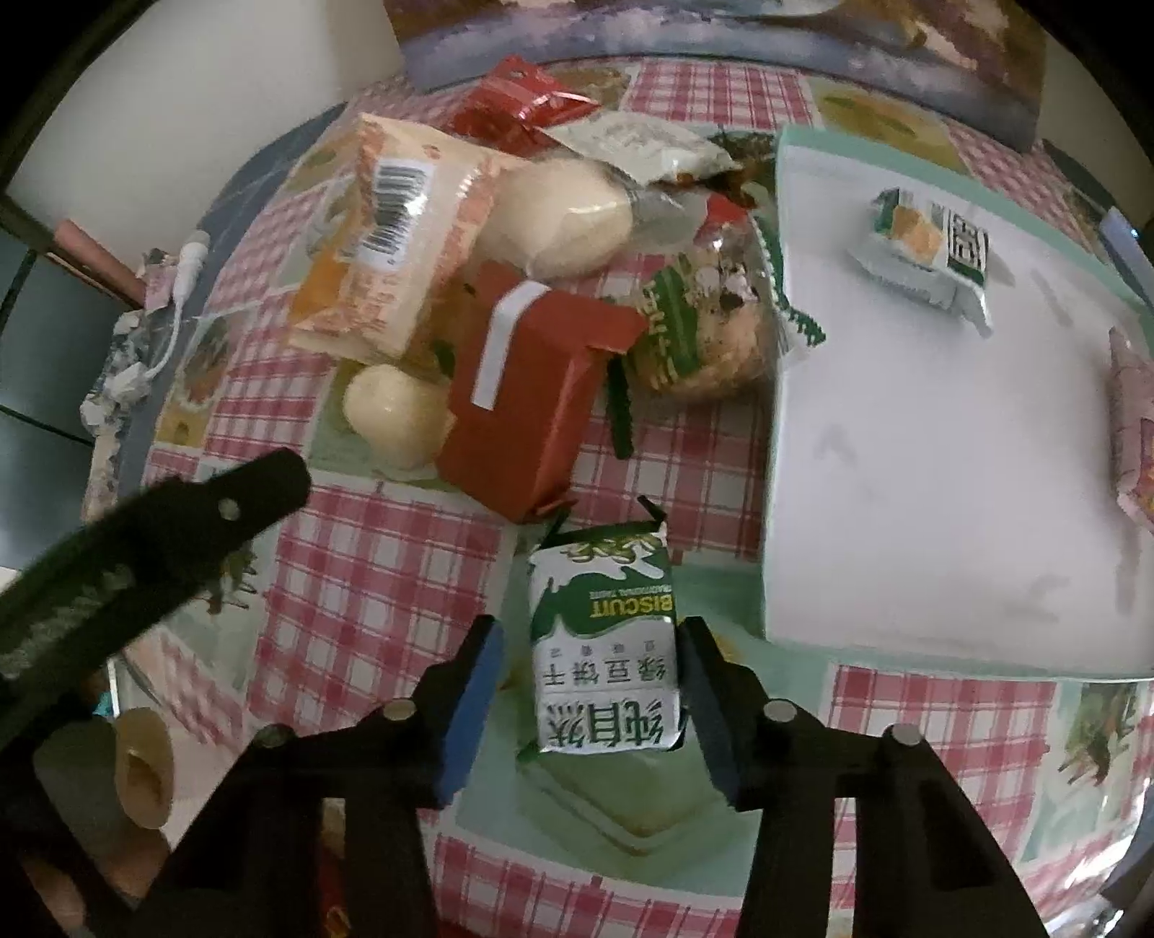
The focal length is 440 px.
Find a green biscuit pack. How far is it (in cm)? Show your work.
Position in the image: (604, 649)
Endpoints: (530, 633), (676, 623)
Apparent size = √((676 − 530)² + (633 − 623)²) = 146 px
True size ≈ 4.0 cm
Distance from the camera = focal length × true size ÷ apparent size = 440 × 4.0 ÷ 146 = 12.1 cm
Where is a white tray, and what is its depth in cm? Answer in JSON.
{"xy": [936, 469], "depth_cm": 12.4}
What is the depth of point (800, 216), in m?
0.15
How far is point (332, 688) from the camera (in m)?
0.16
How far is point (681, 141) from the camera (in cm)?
15.0
